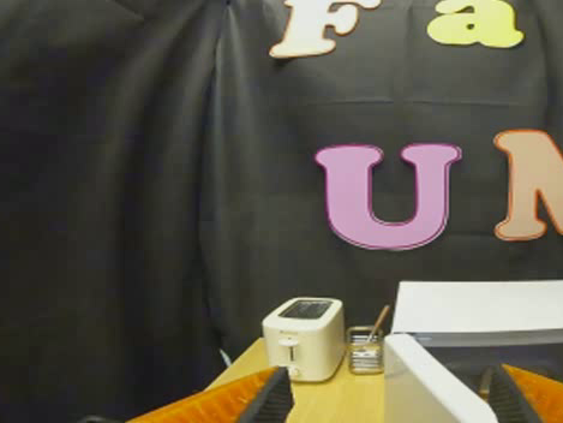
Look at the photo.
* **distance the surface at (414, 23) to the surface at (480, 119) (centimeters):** 29
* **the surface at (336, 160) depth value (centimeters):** 81
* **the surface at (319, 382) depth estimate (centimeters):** 66
